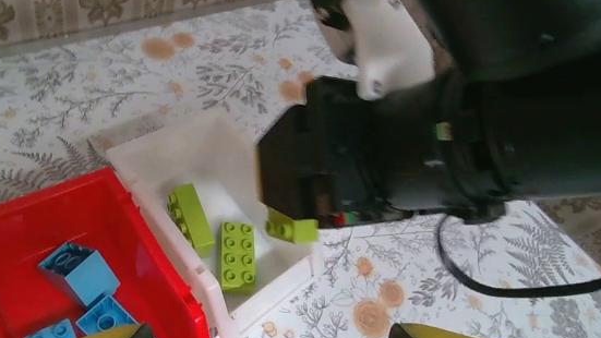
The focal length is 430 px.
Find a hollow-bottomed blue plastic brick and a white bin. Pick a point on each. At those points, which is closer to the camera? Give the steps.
Hollow-bottomed blue plastic brick: at (107, 313), depth ≈ 33.1 cm
White bin: at (204, 149), depth ≈ 42.9 cm
Compare the depths: 33.1 < 42.9
Answer: hollow-bottomed blue plastic brick
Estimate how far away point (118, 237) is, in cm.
35.3
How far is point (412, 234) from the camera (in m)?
0.495
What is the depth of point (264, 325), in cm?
38.2
